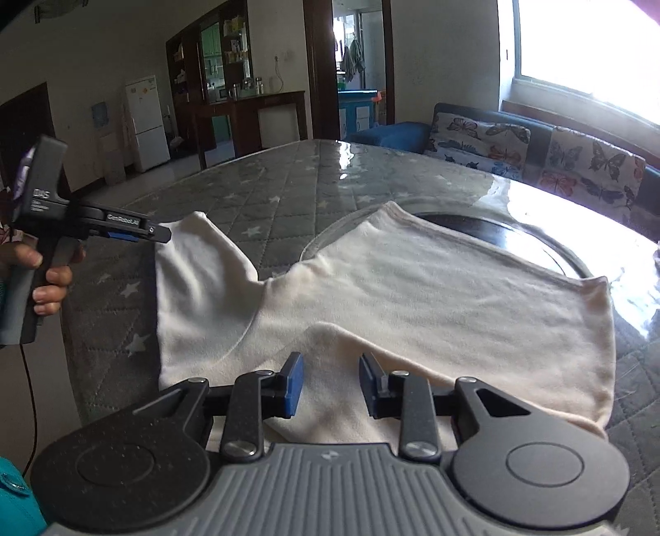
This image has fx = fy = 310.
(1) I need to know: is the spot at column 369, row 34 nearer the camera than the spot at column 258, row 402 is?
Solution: No
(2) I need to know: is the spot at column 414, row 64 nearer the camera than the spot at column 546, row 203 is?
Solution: No
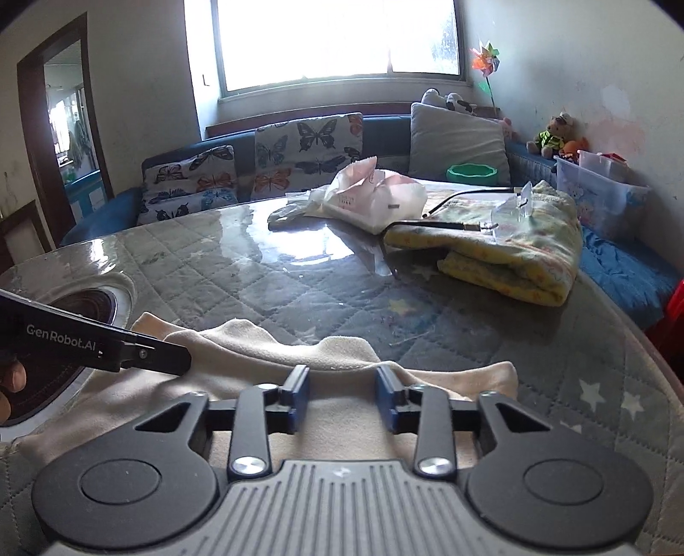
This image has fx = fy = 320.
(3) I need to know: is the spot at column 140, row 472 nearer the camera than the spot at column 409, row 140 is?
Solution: Yes
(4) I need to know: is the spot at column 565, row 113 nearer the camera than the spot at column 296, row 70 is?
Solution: Yes
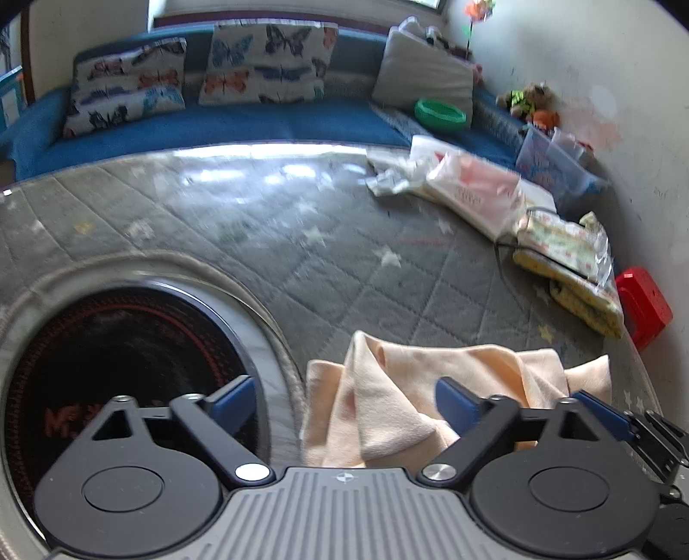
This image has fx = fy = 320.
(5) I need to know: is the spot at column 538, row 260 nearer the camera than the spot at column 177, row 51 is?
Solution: Yes
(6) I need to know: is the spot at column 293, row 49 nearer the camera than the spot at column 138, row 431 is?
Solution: No
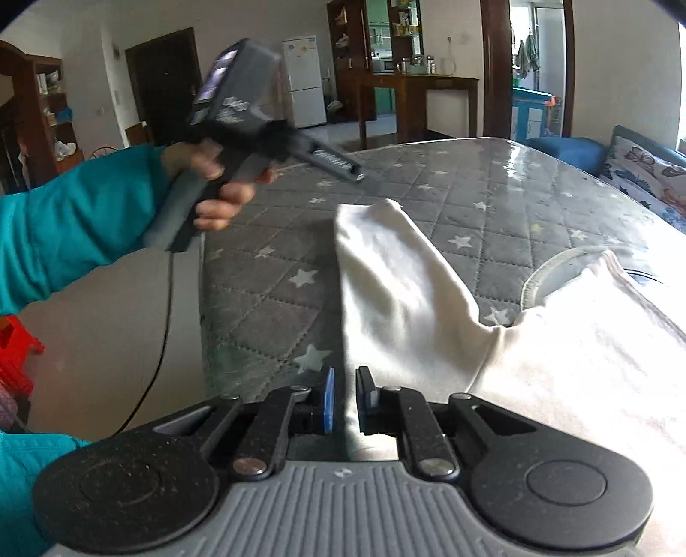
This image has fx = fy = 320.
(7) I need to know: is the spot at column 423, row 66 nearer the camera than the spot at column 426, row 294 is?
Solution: No
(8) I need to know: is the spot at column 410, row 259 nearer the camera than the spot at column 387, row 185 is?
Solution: Yes
